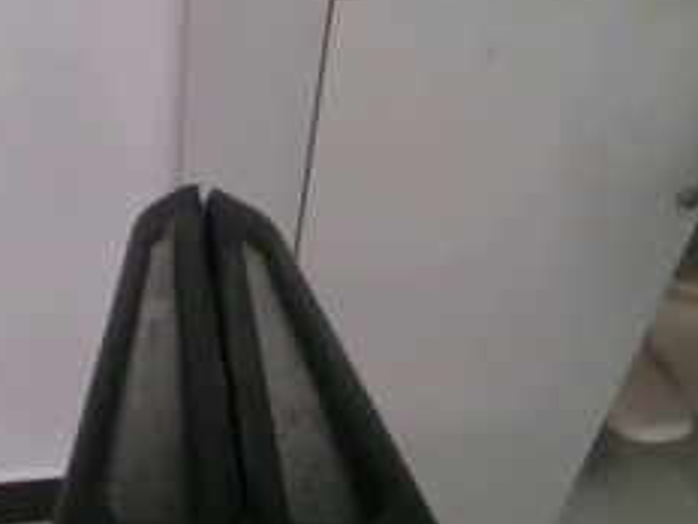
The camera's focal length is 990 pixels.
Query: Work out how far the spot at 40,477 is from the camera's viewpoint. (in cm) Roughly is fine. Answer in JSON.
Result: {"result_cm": 107}
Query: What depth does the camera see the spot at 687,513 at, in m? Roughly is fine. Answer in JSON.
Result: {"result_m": 1.15}
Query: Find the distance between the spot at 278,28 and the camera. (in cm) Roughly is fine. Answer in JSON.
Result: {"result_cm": 55}
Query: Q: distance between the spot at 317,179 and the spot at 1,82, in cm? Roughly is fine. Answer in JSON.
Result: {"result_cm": 37}
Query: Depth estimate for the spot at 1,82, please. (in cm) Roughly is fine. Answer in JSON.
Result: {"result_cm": 78}
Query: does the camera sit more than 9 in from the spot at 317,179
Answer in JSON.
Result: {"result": true}
